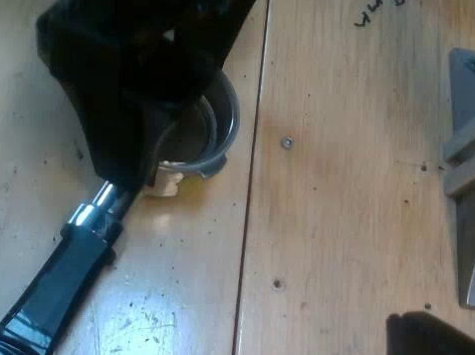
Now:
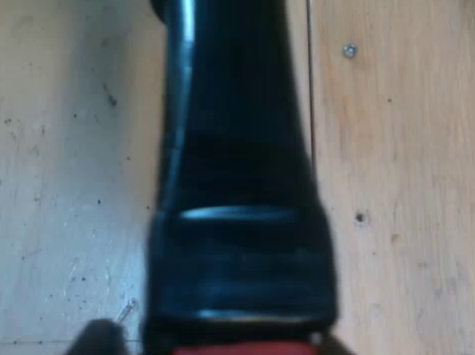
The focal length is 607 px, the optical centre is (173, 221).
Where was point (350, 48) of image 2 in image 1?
[288, 141]
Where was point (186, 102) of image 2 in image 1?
moved
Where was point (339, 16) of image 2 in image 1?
[283, 112]
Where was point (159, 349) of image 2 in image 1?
moved
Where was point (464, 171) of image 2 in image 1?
[370, 257]
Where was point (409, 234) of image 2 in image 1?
[316, 303]
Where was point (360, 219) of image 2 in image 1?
[276, 285]
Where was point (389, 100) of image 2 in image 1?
[314, 188]
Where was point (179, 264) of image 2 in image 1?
moved
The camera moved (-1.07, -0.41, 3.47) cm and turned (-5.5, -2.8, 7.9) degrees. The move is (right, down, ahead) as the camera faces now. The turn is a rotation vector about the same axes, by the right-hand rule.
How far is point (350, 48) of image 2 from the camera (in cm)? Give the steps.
Match in image 1: (288, 141)
Lens distortion: small
With the camera's turn undone = (288, 141) rotated by (5.5, 2.8, -7.9) degrees = (305, 62)
Parallax in x = 305 - 350 = -45 px
Pixels from centre = 305 - 173 = 132 px
Depth = (focal length * move right - pixels from centre * move ahead) / parallax = (607 * (-1.07) - 132 * 3.47) / (-45) = (-649.49 - 458.04) / (-45) = -1107.53 / (-45) = 24.6 cm
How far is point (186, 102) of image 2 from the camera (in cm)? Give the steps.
Match in image 1: it moved, so can't triangulate
Estimated depth ≈ 9.5 cm
